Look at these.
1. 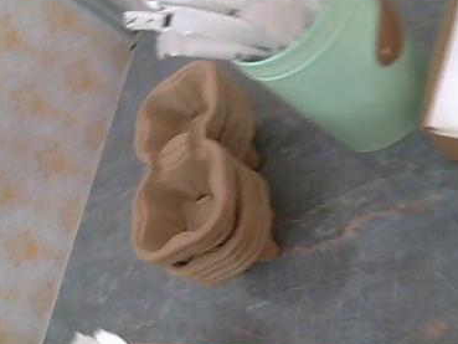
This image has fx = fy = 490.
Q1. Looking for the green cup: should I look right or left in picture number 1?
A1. right

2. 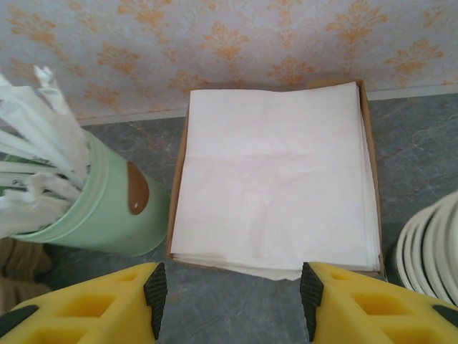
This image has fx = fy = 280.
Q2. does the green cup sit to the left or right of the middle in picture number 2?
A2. left

